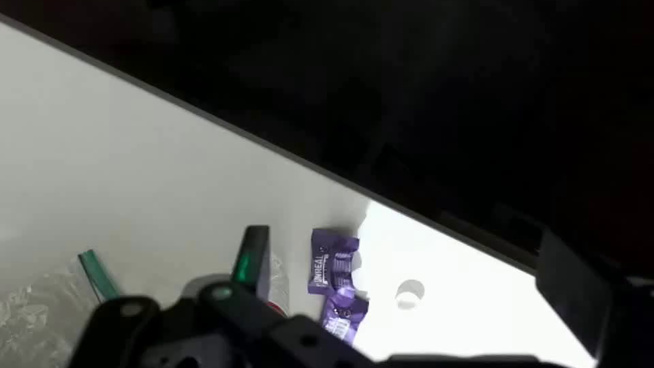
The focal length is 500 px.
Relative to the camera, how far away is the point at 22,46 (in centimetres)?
41.2

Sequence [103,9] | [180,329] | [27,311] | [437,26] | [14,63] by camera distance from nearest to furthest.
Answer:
[180,329] → [14,63] → [27,311] → [103,9] → [437,26]

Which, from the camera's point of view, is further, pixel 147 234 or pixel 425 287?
pixel 425 287

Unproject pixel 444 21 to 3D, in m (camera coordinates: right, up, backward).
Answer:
(0.314, 0.436, -1.362)

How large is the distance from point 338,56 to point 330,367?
1320mm

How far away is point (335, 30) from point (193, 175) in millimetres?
967

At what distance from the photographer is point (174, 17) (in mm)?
1263

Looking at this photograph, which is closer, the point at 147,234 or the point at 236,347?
the point at 236,347

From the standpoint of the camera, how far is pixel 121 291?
0.48m

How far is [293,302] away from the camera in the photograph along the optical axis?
504mm

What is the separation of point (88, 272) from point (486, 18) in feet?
4.07

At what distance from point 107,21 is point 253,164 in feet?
3.27

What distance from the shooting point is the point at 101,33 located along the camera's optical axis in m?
1.25

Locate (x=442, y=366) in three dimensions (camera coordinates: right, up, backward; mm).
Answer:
(22, -35, -95)

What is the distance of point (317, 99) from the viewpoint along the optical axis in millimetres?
1378

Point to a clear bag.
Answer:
(32, 327)

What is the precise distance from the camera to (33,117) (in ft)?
1.40

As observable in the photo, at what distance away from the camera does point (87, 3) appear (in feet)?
4.02
